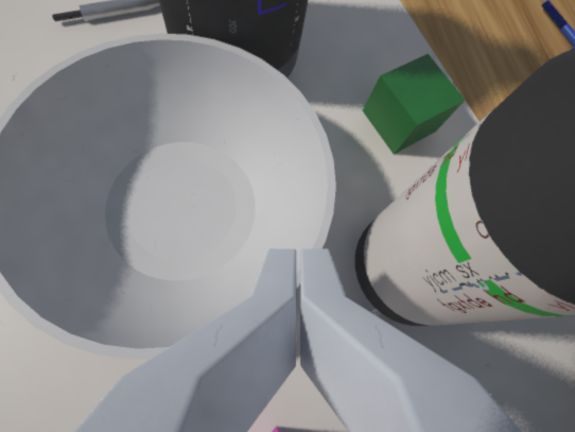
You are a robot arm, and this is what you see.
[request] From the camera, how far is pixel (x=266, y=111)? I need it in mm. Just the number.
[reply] 165
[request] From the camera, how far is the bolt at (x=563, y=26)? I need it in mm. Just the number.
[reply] 227
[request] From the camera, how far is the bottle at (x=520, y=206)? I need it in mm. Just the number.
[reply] 70
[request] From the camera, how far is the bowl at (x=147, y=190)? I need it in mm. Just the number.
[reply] 171
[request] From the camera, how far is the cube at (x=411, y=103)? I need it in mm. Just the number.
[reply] 170
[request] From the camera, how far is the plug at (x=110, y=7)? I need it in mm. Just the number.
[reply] 195
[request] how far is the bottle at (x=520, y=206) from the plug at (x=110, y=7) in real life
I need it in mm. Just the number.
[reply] 211
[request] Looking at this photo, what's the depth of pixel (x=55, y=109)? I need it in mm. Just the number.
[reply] 148
